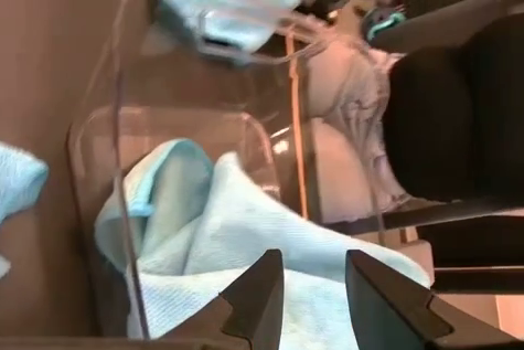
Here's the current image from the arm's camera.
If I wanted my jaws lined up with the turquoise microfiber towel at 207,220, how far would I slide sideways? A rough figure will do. 2 inches to the left
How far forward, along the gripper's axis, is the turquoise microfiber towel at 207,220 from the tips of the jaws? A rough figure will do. 3 inches
